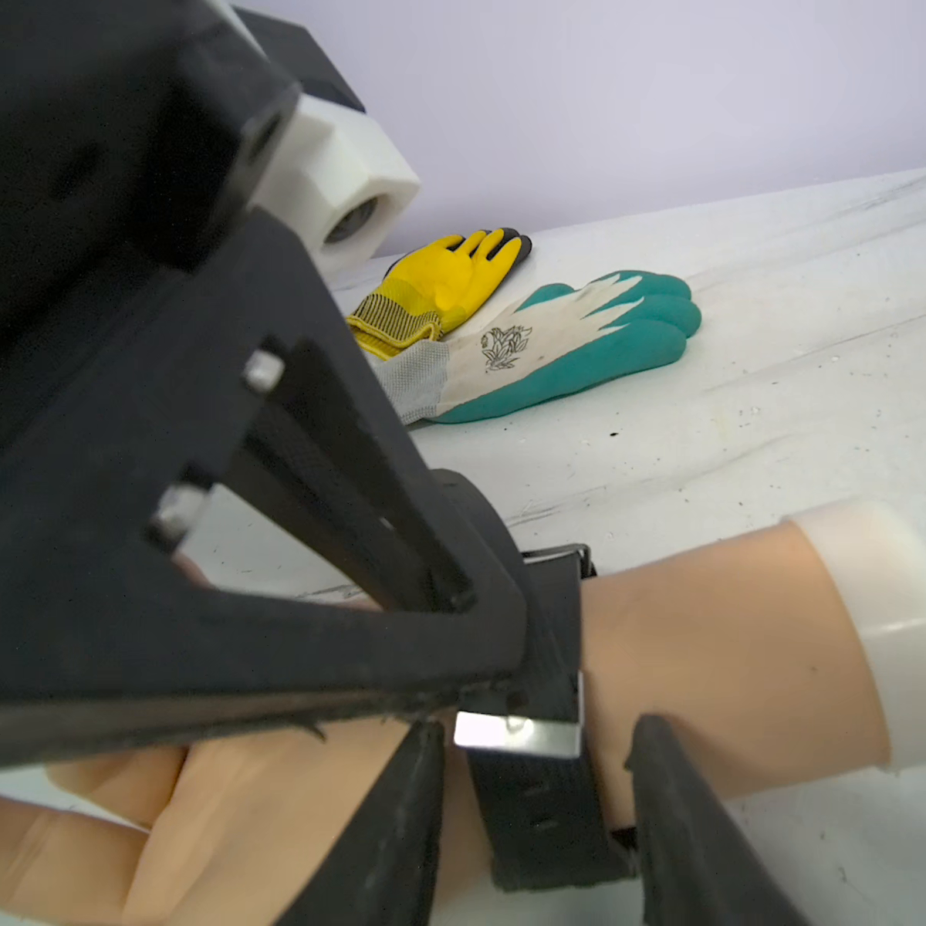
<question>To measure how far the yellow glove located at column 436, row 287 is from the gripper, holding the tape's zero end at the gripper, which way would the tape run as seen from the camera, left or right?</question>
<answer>left</answer>
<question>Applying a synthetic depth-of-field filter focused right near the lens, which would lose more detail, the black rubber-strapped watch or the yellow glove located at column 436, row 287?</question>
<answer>the yellow glove</answer>
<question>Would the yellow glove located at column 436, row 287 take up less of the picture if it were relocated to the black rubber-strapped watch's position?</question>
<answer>no</answer>
